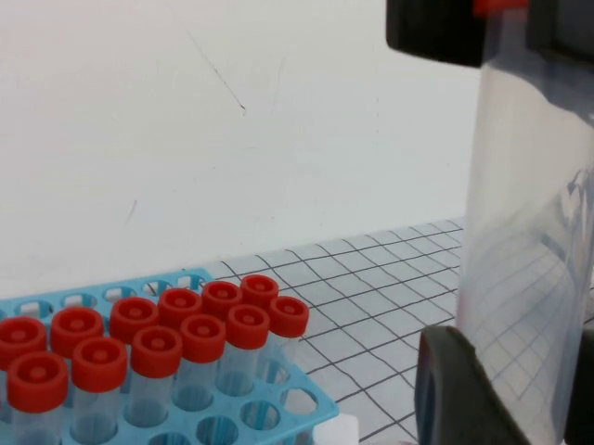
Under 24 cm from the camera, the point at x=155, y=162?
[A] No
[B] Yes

[A]

